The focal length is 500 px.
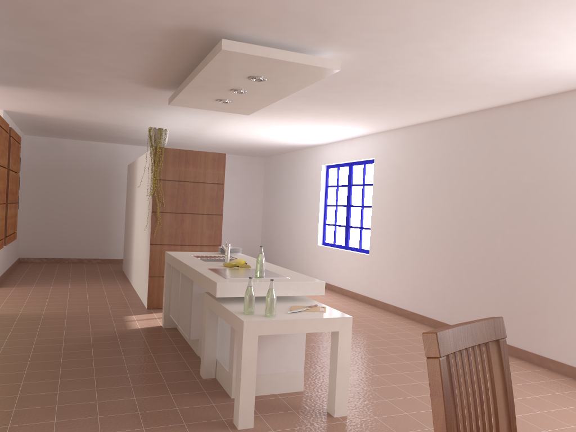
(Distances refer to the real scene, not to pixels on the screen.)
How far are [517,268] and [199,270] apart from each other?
3.08m

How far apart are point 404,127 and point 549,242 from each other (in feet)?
8.84

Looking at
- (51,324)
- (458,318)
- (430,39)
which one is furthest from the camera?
(458,318)

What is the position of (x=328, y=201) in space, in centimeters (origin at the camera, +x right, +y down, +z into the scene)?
(72, -26, 898)

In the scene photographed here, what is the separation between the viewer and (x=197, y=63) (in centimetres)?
417

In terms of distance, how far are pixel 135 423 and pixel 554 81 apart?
4088 millimetres

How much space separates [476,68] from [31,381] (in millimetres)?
4057

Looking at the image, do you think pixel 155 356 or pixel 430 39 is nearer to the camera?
pixel 430 39

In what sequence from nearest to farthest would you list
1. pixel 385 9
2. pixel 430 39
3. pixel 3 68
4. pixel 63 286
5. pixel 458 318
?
pixel 385 9
pixel 430 39
pixel 3 68
pixel 458 318
pixel 63 286

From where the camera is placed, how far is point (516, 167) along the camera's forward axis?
4.94m

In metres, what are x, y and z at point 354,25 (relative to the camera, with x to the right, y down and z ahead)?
(0.42, -1.20, 3.15)

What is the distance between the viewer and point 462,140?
223 inches

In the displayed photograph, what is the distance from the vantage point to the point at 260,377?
138 inches

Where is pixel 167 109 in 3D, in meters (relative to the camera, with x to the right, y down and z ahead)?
(-1.52, -1.34, 6.32)

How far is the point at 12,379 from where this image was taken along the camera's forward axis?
355 centimetres

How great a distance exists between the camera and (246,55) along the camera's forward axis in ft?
11.3

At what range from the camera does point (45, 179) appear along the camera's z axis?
390 inches

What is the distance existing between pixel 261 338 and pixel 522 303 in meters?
2.77

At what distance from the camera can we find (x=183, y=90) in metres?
4.58

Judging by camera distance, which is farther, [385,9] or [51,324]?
[51,324]

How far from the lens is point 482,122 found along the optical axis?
17.6 feet

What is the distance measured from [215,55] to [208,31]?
16 centimetres
